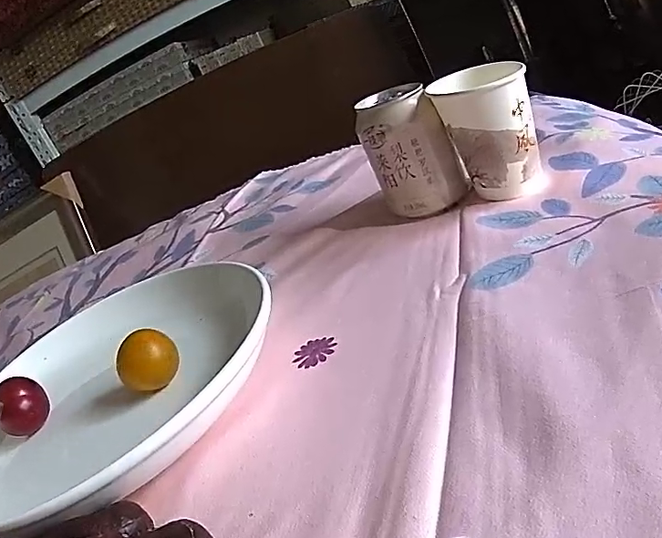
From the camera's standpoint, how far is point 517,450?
19.2cm

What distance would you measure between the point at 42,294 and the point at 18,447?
0.362m

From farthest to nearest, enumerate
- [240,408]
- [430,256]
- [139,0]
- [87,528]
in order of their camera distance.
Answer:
[139,0] → [430,256] → [240,408] → [87,528]

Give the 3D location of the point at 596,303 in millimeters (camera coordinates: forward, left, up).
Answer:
(242, -124, -10)

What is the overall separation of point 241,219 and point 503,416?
402mm

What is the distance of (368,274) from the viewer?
1.187 ft

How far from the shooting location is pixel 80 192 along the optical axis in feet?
4.176

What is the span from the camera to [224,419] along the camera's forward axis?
0.280m

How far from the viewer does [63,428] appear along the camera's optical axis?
32.5cm

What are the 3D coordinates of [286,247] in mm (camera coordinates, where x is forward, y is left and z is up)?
(461, 36, 18)

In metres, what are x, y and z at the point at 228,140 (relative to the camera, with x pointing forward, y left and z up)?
(1.216, 0.216, 0.289)

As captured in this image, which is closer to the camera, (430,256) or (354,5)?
(430,256)

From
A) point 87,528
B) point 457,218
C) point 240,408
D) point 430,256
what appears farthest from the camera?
point 457,218

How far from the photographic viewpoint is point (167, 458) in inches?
9.14

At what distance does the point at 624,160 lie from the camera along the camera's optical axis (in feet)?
1.140

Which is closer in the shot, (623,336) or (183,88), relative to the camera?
(623,336)

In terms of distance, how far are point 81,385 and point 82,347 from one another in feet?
0.149

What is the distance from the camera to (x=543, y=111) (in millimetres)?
495

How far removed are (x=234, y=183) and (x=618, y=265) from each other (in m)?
1.068

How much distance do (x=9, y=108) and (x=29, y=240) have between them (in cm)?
35.0

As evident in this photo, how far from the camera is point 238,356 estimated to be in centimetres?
25.8

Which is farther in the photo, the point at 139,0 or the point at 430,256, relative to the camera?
the point at 139,0

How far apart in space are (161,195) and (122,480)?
112.2 cm
